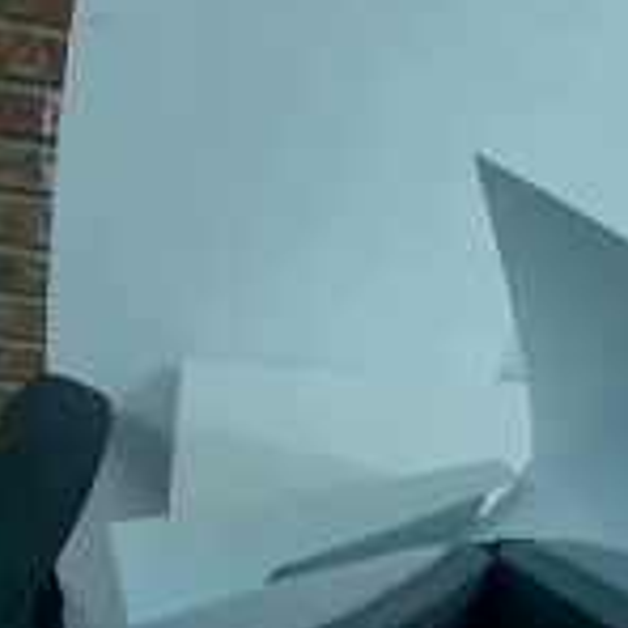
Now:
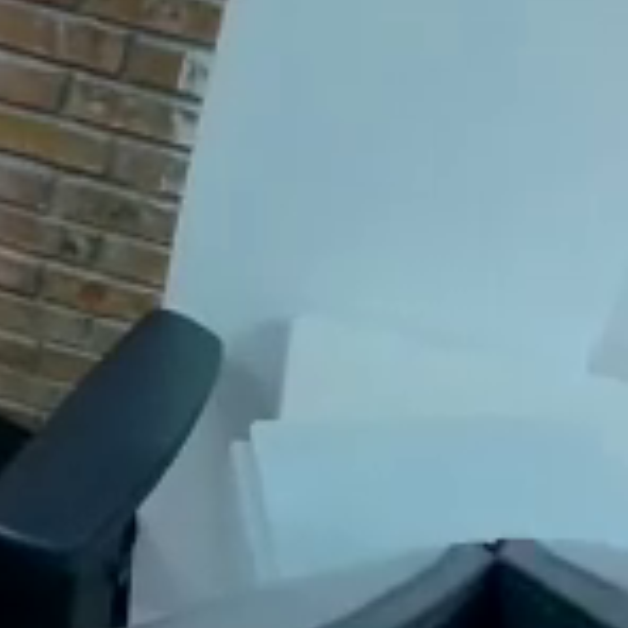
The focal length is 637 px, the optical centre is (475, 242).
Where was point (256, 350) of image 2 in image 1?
[149, 400]
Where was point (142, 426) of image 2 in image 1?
[37, 495]
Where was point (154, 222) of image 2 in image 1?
[35, 276]
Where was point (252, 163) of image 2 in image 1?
[116, 209]
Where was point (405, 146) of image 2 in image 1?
[273, 173]
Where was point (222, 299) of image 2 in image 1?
[112, 352]
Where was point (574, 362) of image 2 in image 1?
[481, 372]
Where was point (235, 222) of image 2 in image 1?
[107, 273]
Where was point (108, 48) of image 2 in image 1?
out of view
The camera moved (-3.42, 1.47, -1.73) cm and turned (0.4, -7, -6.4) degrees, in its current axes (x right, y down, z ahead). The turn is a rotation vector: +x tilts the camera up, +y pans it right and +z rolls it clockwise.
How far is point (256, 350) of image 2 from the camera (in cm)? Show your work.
Same point in image 1: (149, 400)
Lens distortion: too large to triangulate
Depth ≈ 57.1 cm
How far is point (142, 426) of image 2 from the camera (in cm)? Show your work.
Same point in image 1: (37, 495)
Lens distortion: too large to triangulate
Depth ≈ 40.2 cm
